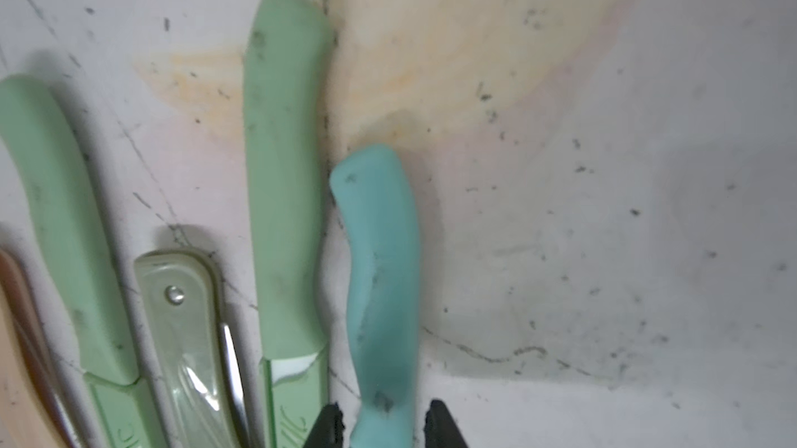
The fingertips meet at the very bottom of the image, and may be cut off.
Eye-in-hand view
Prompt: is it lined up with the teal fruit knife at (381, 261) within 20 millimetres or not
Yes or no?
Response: No

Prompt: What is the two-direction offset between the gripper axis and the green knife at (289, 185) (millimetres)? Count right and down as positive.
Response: -22, -53

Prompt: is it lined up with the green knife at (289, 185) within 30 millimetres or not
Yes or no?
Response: No

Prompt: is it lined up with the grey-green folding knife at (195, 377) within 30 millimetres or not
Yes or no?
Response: No

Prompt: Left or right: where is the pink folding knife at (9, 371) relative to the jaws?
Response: left

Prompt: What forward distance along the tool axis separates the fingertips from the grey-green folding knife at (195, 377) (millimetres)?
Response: 16

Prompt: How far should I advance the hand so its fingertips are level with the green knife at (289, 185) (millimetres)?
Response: 20

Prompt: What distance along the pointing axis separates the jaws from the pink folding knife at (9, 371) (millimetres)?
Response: 25

